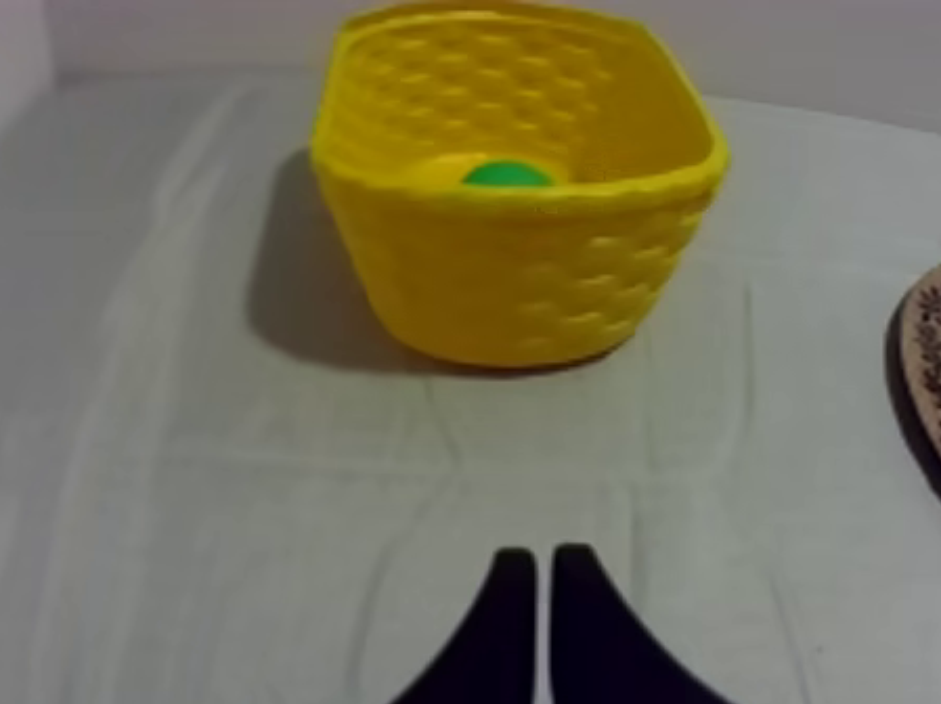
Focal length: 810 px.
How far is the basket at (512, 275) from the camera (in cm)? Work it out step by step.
Actual size ≈ 17.2 cm
Edge pixels: (314, 163), (705, 207)
Apparent size = √((705 − 314)² + (207 − 163)²) = 393 px
Depth = focal length × actual size / apparent size = 810 × 17.2 / 393 = 35.5 cm
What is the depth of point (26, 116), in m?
0.580
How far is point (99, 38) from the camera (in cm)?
60.0
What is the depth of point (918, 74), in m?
0.647
